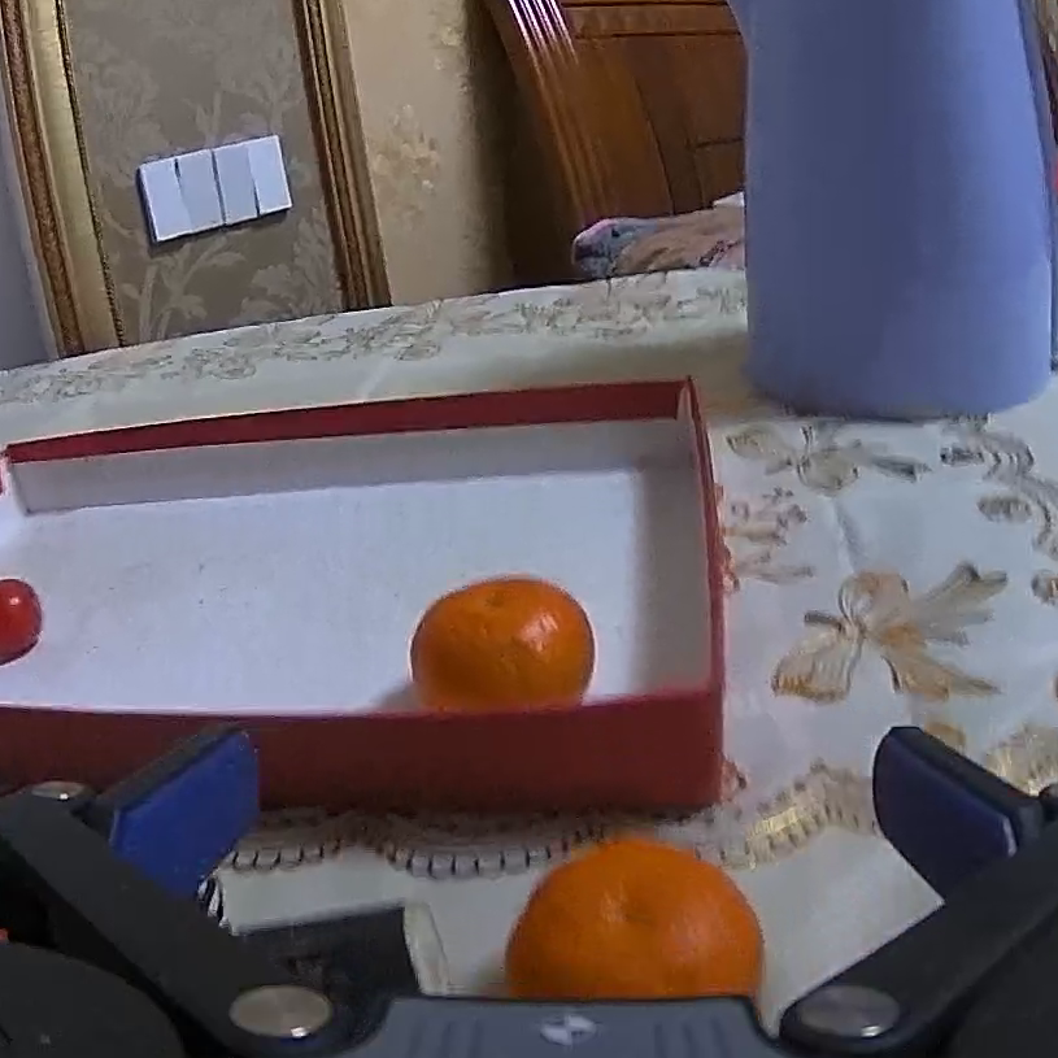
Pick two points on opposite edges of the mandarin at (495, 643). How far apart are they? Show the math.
Actual size ~ 4.4 cm
Endpoints: (410, 647), (594, 640)
Apparent size = sqrt((594 - 410)**2 + (647 - 640)**2) = 184 px
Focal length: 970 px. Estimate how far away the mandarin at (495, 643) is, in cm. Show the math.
Depth = focal length * actual size / apparent size = 970 * 4.4 / 184 = 23.2 cm
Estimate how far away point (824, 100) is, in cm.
36.9
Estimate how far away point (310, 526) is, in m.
0.355
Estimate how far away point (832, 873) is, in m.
0.182
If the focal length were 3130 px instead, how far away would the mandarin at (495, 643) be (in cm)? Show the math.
Depth = focal length * actual size / apparent size = 3130 * 4.4 / 184 = 74.8 cm
